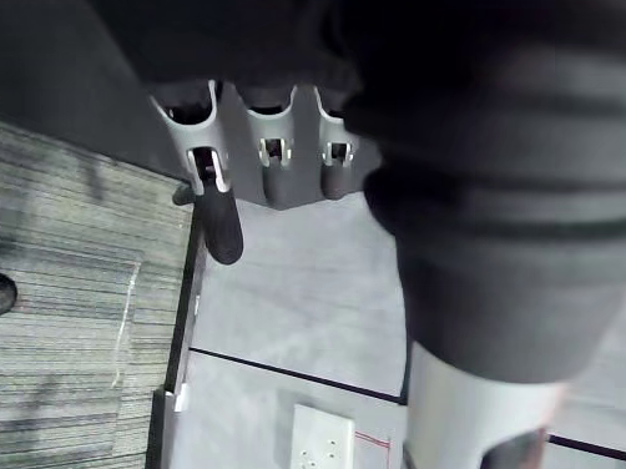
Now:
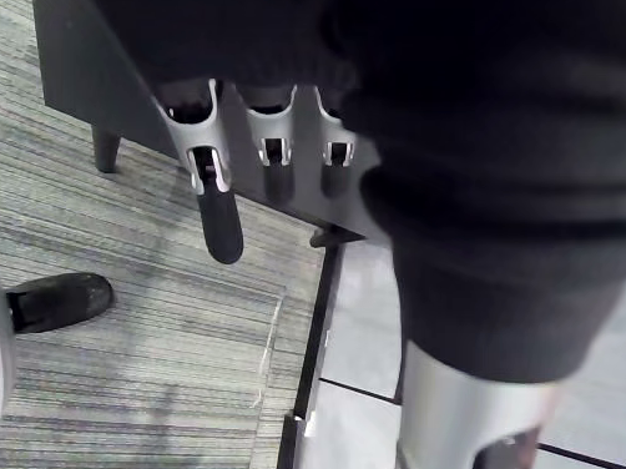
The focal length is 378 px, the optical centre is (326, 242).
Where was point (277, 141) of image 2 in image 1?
on the gripper
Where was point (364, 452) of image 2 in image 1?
[231, 419]
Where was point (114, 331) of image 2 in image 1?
out of view
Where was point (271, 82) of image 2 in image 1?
on the gripper
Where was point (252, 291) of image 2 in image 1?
[98, 259]
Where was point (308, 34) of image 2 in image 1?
on the gripper
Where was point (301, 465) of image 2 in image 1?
[174, 440]
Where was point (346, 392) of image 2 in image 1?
[215, 360]
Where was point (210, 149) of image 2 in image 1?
on the gripper
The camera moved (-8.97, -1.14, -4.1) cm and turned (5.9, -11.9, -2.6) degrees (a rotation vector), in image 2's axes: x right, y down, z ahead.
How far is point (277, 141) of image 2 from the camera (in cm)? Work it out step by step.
Same point in image 1: it moves with the camera, so can't triangulate
Depth by eye ≈ 14.0 cm
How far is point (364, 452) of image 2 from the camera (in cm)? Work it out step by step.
Same point in image 1: (231, 419)
Lens distortion: small
Without the rotation = (231, 419) rotated by (-5.9, 11.9, 2.6) degrees = (300, 459)
Shift in x = 300 − 364 = -64 px
Pixels from centre = 300 − 326 = -26 px
Depth = (focal length × move right − pixels from centre × move ahead) ÷ shift = (378 × (-8.97) − (-26) × (-4.1)) ÷ (-64) = (-3390.66 − 106.6) ÷ (-64) = -3497.26 ÷ (-64) = 54.6 cm
